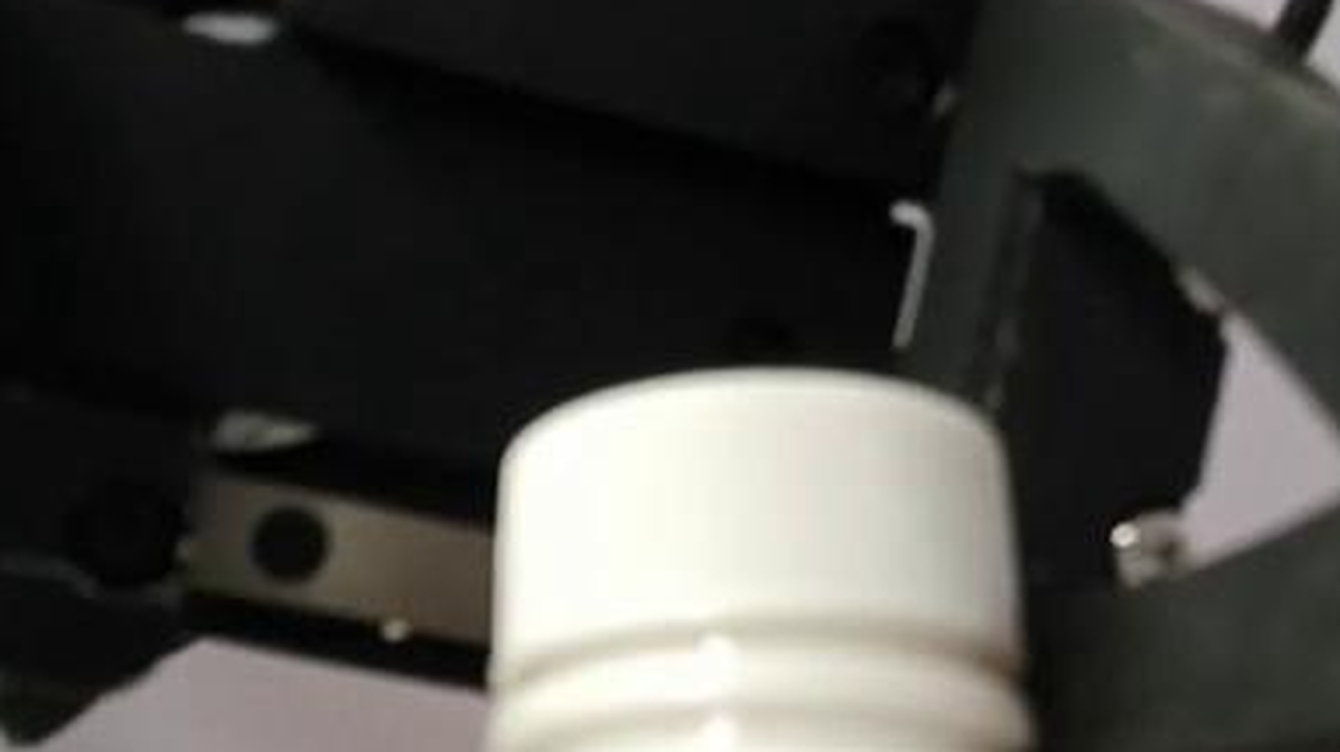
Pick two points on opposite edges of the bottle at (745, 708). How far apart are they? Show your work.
Real span: about 2.6 cm
Endpoints: (495, 708), (1023, 708)
Span in the image = 1023 - 495 = 528 px
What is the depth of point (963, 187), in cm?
12.8
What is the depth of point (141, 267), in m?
0.118
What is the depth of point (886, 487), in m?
0.087
